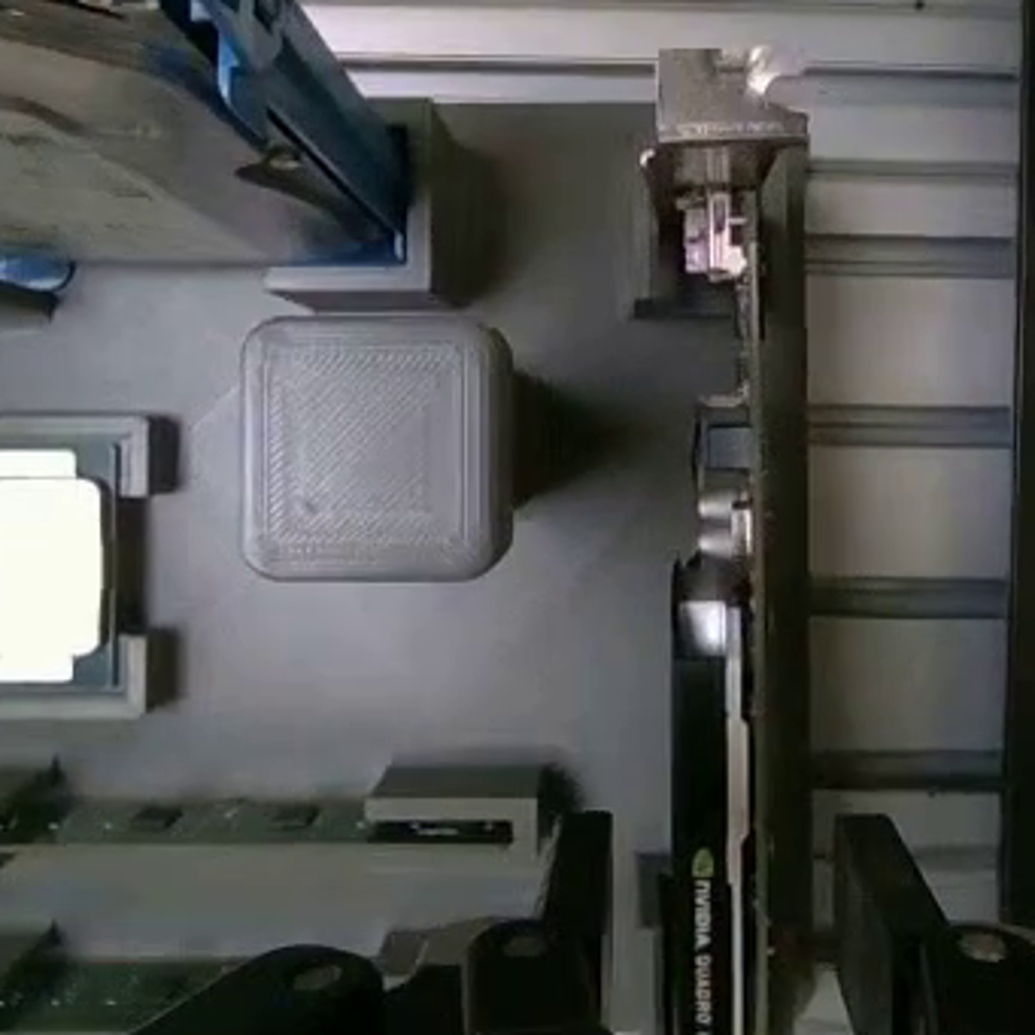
> Which way does the gpu slide in the picture if it's pulled toward the grey block at (377, 444), left or right?
Left
> Were the two exactly the same model, which would appear bigger in this gripper's view, the grey block at (377, 444) or the gpu?
The grey block
> Scanning the image like a line of Arabic text, which would you come to first, the square processor chip at (10, 563) or the grey block at (377, 444)?
The grey block
> Which way should the camera pan to push the gpu out of the frame as quickly as possible: left or right?
Left
> In the horizontal range covered by the grey fixture and the square processor chip at (10, 563), is the grey fixture at the right or left end?
Right
